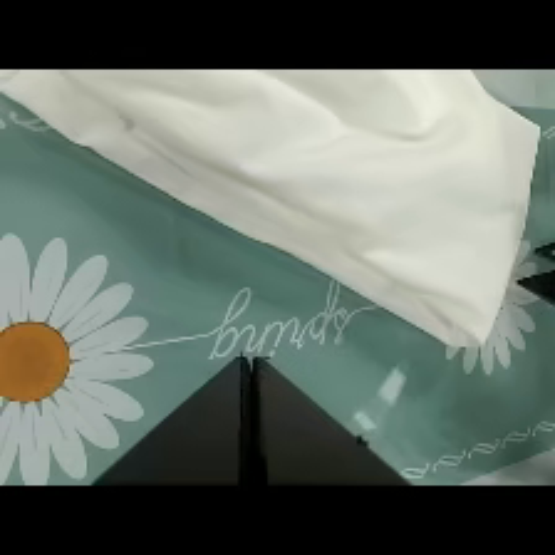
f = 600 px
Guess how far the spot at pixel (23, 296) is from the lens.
281 mm.
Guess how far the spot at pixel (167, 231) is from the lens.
317 mm.
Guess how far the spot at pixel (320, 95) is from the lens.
366 mm.
